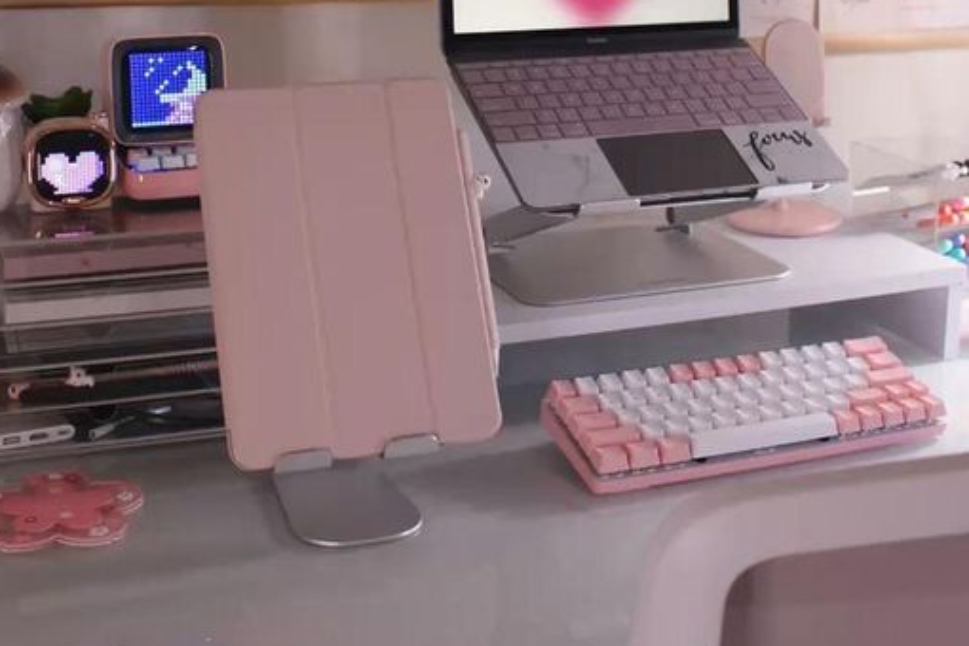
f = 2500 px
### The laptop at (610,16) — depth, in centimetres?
219.8

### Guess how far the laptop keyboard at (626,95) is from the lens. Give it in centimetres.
213.7

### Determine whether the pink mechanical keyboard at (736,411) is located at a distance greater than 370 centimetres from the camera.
no

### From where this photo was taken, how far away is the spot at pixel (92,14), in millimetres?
2175

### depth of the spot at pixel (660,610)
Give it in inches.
54.1

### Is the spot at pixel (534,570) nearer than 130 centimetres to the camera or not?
no

